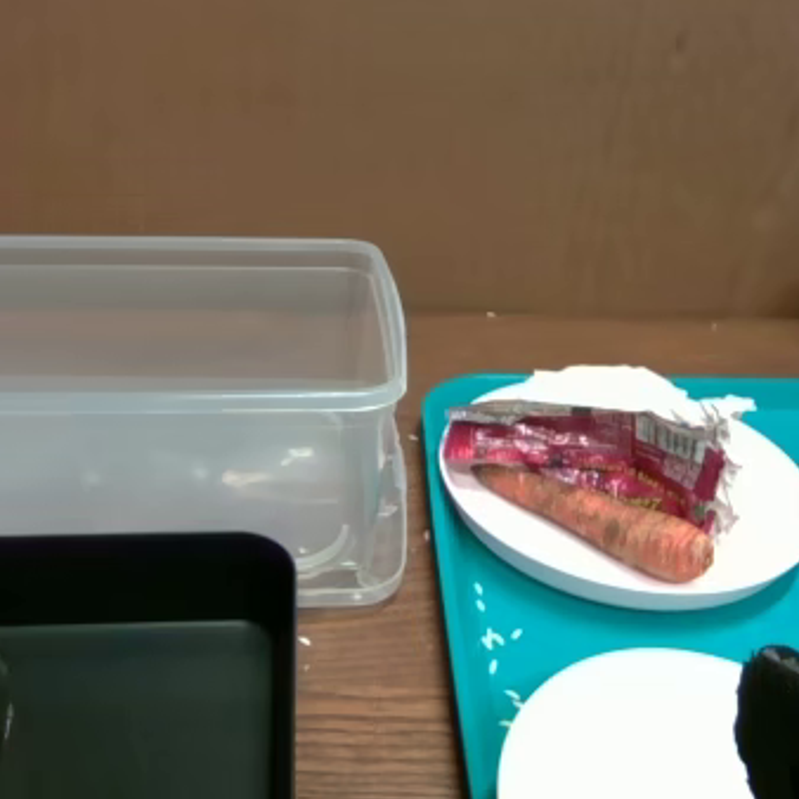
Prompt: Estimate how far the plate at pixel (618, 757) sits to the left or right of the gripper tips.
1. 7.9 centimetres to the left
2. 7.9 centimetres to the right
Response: 2

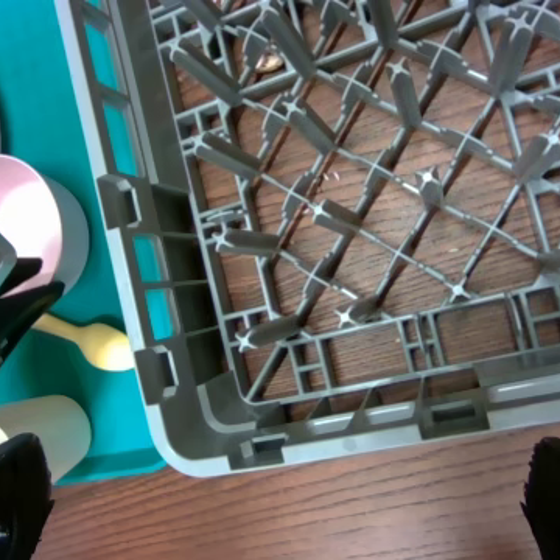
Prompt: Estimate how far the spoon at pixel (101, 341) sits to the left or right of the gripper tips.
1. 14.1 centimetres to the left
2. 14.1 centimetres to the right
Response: 1

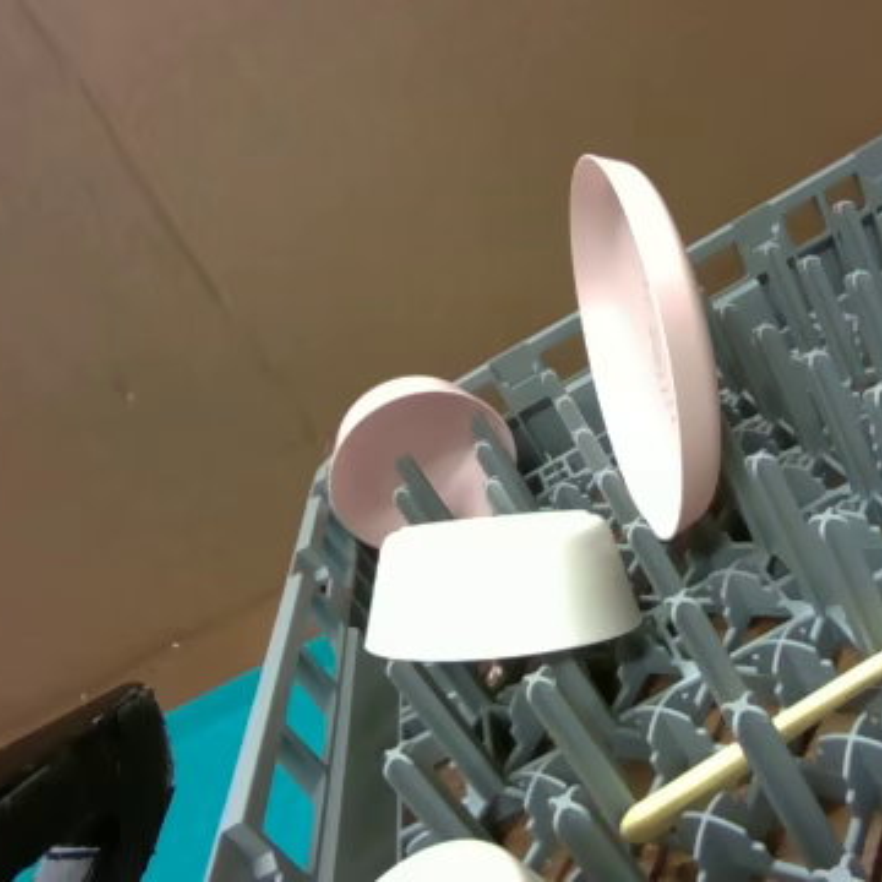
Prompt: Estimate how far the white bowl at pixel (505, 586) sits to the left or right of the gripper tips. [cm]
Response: 1.6 centimetres to the left

